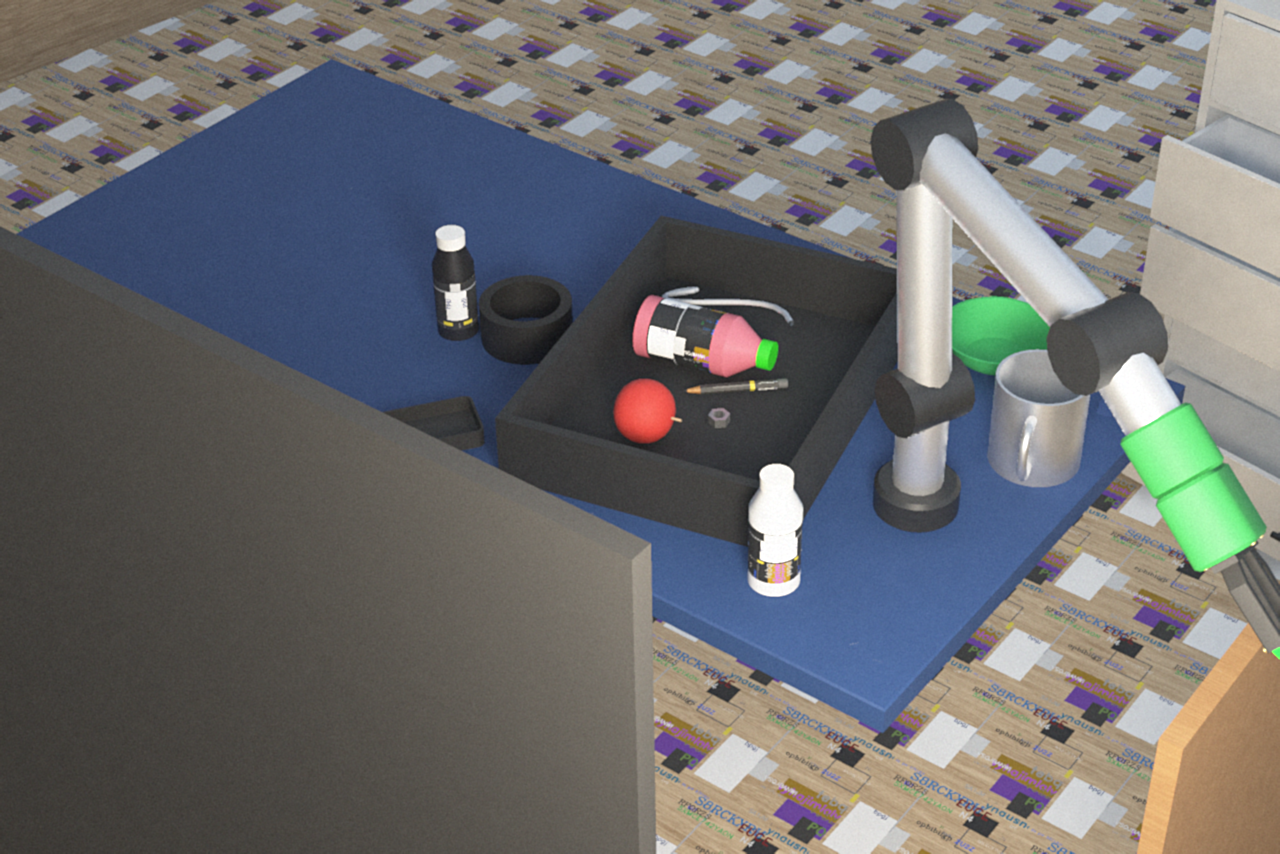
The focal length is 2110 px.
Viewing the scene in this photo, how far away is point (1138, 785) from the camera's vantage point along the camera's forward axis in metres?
2.956

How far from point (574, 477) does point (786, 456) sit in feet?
0.719

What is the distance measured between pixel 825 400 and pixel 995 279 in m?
1.859

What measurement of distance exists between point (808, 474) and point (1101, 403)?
13.84 inches

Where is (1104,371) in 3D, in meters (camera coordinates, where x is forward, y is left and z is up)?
(1.617, -0.356, 0.043)

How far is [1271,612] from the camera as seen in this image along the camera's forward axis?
1594 mm

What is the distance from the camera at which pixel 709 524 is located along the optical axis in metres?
2.010

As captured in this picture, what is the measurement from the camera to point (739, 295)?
2.336m

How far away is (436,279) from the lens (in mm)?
2241

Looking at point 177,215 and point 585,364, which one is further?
point 177,215

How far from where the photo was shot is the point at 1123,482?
348.2cm

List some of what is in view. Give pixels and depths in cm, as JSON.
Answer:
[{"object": "pencil", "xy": [739, 386], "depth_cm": 219.0}]

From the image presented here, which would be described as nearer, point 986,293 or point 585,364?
point 585,364

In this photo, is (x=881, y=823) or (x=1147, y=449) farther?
(x=881, y=823)

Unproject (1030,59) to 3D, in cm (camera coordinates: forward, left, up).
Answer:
(464.0, -85.9, 80.9)

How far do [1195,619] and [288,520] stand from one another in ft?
6.547

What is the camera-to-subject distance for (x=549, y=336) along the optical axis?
2.231 m

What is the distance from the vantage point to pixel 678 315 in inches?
86.47
